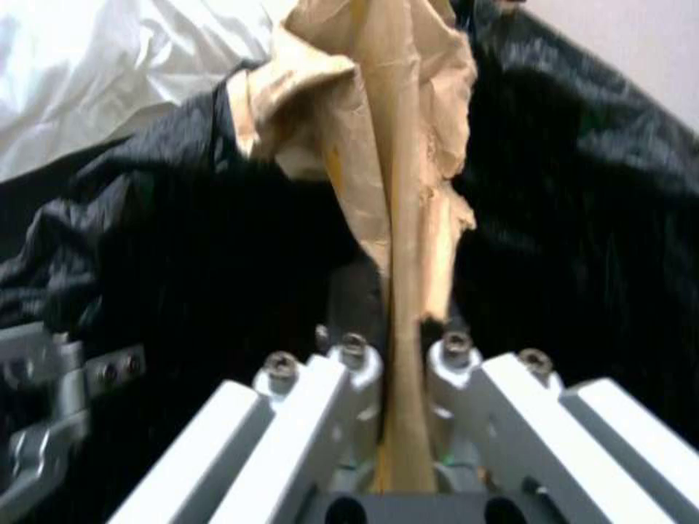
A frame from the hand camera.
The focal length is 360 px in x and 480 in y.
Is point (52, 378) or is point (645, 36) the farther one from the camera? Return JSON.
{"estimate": "point (645, 36)"}
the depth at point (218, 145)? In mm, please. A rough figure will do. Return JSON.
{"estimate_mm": 147}
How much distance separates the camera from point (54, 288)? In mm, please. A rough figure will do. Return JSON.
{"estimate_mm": 129}
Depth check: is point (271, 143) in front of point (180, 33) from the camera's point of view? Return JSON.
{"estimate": true}
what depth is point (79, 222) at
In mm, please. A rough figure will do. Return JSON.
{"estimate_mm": 133}
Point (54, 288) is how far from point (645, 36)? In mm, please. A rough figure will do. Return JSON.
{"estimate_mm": 1307}
